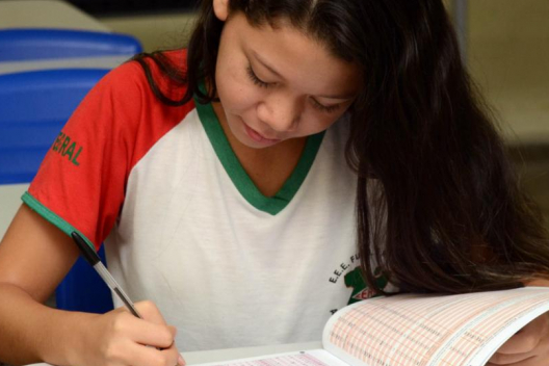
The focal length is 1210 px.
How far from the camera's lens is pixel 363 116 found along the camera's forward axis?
4.03 feet

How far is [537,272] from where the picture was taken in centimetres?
131

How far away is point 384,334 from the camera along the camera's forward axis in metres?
1.13

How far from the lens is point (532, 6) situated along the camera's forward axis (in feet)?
15.9

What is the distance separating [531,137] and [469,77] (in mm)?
3671

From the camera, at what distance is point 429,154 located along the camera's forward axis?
4.20 feet

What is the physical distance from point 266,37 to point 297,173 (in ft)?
0.89

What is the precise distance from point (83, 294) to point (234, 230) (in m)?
0.26

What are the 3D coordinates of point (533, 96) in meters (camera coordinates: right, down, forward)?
(1.05, -0.35, 4.89)

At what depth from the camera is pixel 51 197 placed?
4.13 feet

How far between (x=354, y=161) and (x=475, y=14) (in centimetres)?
358

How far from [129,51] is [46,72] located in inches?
21.0

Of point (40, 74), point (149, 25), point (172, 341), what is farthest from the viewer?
point (149, 25)

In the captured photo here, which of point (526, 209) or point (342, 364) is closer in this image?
point (342, 364)

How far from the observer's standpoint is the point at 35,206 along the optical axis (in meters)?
1.25

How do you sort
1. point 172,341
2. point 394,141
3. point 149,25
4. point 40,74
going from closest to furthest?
point 172,341 → point 394,141 → point 40,74 → point 149,25

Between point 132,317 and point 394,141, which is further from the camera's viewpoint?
point 394,141

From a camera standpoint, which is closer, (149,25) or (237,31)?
(237,31)

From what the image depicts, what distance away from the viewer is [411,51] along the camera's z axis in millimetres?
1191

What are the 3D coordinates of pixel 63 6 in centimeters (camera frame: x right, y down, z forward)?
(-52, -44, 301)

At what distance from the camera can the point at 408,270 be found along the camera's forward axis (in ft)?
4.24

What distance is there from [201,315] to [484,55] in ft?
11.8

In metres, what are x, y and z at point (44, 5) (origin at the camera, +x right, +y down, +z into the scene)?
(-0.58, -0.44, 3.03)
